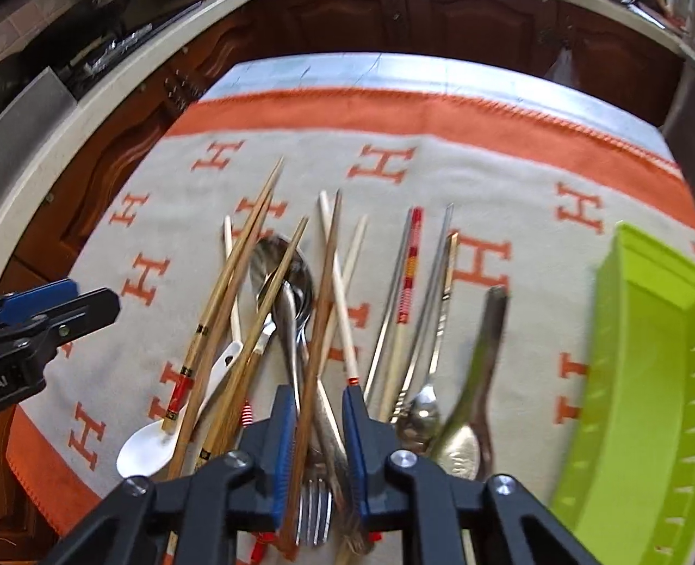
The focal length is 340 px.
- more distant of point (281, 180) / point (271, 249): Point (281, 180).
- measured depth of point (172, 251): 0.260 meters.
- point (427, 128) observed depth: 0.283 meters.
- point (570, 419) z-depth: 0.155 meters.
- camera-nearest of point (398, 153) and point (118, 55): Point (398, 153).
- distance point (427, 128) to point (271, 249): 0.188 meters.
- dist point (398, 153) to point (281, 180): 0.104 meters.
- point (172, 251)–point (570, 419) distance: 0.324 meters.
